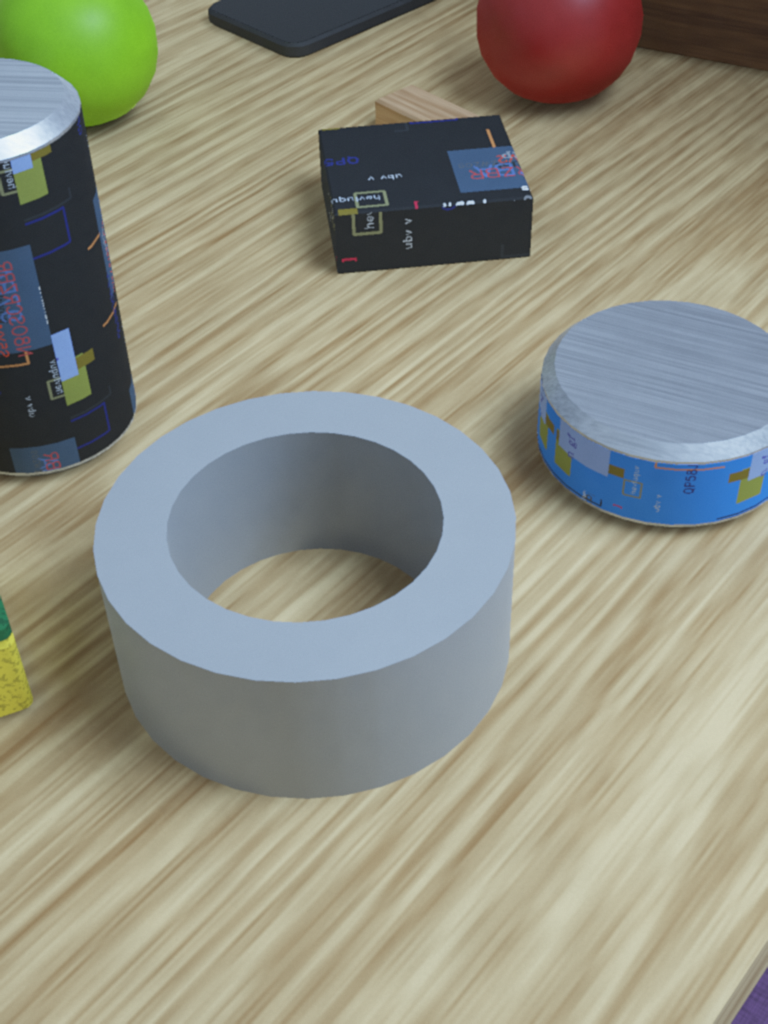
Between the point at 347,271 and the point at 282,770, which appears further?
the point at 347,271

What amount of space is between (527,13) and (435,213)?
0.13 meters

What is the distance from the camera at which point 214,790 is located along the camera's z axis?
0.37 meters

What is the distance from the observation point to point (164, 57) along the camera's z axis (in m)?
0.70

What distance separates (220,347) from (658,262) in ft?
0.59

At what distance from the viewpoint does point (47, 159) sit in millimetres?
393

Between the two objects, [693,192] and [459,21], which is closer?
[693,192]

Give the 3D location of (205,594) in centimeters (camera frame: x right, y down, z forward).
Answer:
(-5.5, 2.5, 41.7)

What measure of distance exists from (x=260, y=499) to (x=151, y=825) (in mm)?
105

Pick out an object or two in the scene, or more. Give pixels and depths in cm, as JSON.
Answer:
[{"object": "box", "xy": [424, 194], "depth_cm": 54.0}]

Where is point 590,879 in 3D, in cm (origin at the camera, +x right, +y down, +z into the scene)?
(5.2, 9.3, 34.4)

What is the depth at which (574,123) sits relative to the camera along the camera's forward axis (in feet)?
2.10

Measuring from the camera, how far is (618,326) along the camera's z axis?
0.46 meters

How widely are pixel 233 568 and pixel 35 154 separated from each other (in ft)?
0.45

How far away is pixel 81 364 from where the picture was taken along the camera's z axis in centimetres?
44.0

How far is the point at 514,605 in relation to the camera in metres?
0.41

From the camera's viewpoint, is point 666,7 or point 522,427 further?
point 666,7

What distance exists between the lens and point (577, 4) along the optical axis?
602 mm
